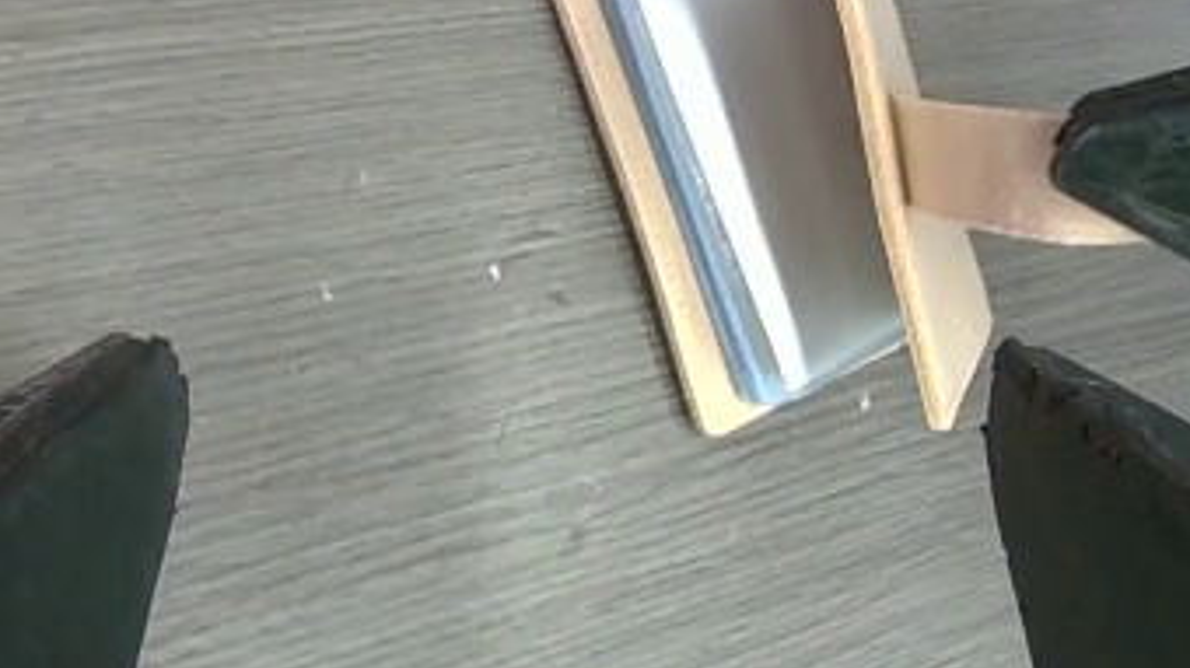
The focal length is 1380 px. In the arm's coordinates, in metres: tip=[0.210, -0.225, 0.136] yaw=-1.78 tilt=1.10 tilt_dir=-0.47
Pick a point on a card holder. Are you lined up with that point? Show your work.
Card holder: at (775, 173)
Going straight down, the gripper lands at: (296, 405)
Offset right in the picture ≈ 0.099 m
Offset up in the picture ≈ 0.051 m
Picture right, in the arm's axes = (cos(yaw), sin(yaw)) = (cos(-1.78), sin(-1.78)) = (-0.208, -0.978)
Picture up, in the arm's axes = (-sin(yaw), cos(yaw)) = (0.978, -0.208)
Move = offset right * picture right + offset up * picture up = 0.099 * (-0.208, -0.978) + 0.051 * (0.978, -0.208) = (0.029, -0.107) m
New position = tip + move = (0.210, -0.225) + (0.029, -0.107) = (0.239, -0.332) m
Distance to move = sqrt(0.029^2 + (-0.107)^2) = 0.111 m
Lined up (within 0.02 m)? 0.111 >= 0.02, so no
